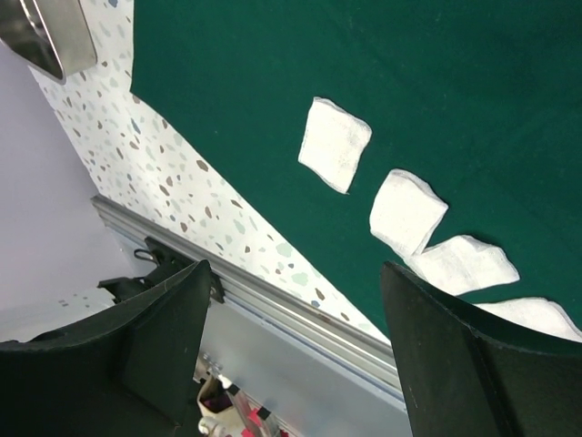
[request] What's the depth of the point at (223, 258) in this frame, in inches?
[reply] 21.1
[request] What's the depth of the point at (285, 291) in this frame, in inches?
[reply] 18.9
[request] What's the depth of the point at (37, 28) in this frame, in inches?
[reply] 18.4
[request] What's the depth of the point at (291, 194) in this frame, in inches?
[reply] 13.4
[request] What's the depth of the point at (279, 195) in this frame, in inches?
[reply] 13.9
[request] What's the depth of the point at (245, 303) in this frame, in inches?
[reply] 22.8
